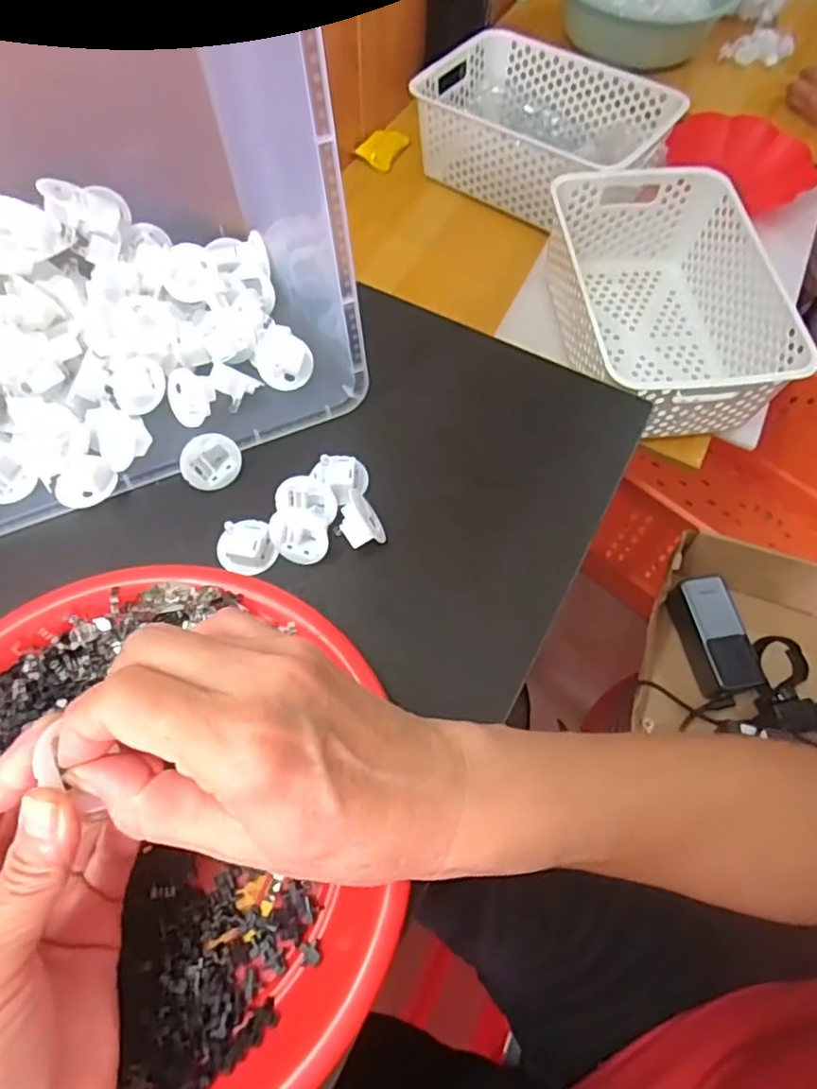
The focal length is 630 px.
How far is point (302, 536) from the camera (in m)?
0.332
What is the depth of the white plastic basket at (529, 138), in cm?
85.1
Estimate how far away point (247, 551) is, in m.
0.332
